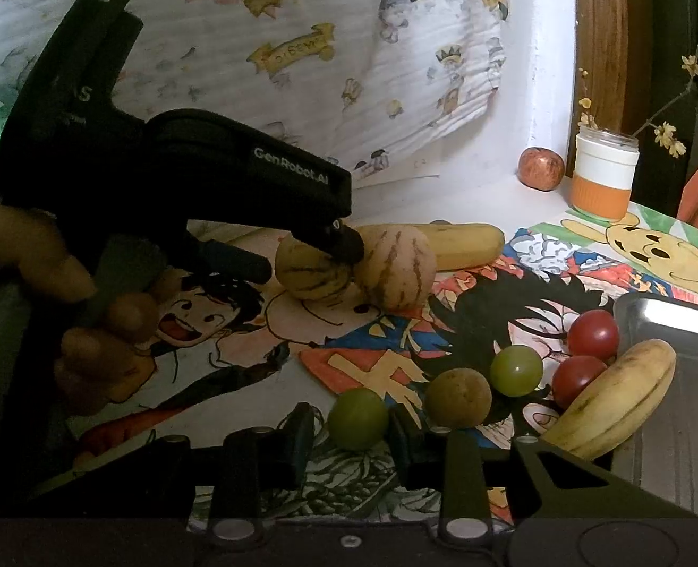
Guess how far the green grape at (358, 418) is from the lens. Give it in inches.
5.1 in.
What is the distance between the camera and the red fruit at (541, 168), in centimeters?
47.1 cm.
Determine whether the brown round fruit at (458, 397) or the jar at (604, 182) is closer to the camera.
The brown round fruit.
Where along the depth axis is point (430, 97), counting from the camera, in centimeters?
34.0 cm.
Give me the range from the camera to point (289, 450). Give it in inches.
3.5 in.
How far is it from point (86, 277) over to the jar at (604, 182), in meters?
0.489 m.
